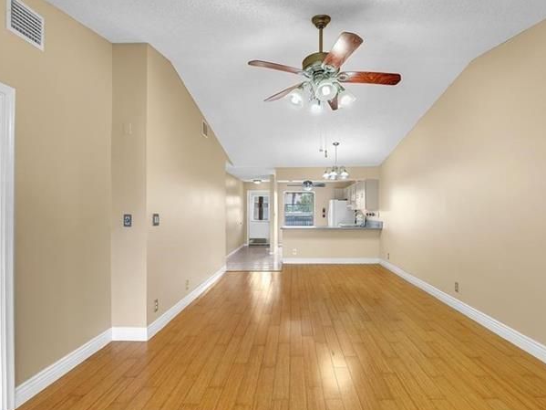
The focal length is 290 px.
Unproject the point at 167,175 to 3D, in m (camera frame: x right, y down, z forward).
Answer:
(-1.22, -0.34, 3.48)

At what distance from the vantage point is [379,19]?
8.74 ft

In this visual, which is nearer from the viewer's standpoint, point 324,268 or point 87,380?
point 87,380

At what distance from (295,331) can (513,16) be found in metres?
3.61

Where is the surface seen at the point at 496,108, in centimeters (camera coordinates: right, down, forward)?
(241, -103, 302)

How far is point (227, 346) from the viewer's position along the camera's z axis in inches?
110

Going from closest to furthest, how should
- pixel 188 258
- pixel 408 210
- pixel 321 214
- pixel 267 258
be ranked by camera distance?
1. pixel 188 258
2. pixel 408 210
3. pixel 267 258
4. pixel 321 214

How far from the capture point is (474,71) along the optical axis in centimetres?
337

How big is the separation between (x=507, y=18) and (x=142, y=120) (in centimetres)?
354

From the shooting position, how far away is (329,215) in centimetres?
907

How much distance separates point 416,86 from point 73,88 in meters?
4.02

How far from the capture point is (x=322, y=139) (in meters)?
5.89

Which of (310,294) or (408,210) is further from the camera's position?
(408,210)

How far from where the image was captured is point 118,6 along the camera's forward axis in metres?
2.50

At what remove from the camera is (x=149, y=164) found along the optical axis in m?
3.08

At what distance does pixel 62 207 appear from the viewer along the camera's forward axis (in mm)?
2445

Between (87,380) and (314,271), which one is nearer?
(87,380)

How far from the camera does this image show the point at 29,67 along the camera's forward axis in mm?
2199

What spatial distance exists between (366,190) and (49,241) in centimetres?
642

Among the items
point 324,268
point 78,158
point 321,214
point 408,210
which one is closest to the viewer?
point 78,158

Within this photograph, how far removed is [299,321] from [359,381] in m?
1.29

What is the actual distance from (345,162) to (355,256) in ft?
7.77

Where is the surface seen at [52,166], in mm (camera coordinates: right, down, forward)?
(-1704, -294, 2357)
